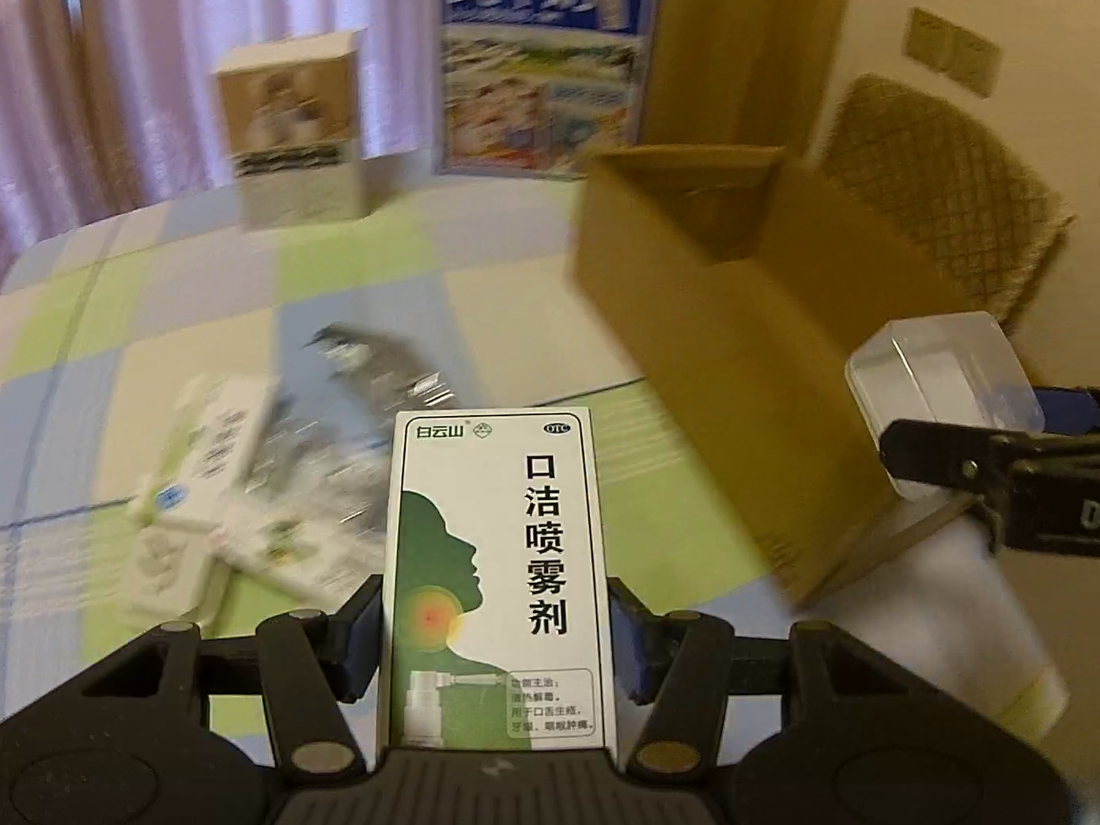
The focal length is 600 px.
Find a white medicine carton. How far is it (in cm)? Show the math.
Location: (497, 593)
Endpoints: (385, 575), (606, 583)
Apparent size = √((606 - 385)² + (583 - 575)²) = 221 px
Physical size ≈ 5.0 cm
Distance from the camera = focal length × physical size / apparent size = 600 × 5.0 / 221 = 13.6 cm
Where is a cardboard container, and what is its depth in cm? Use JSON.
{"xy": [681, 283], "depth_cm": 33.6}
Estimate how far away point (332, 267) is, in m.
0.507
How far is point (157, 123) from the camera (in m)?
1.086
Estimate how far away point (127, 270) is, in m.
0.507
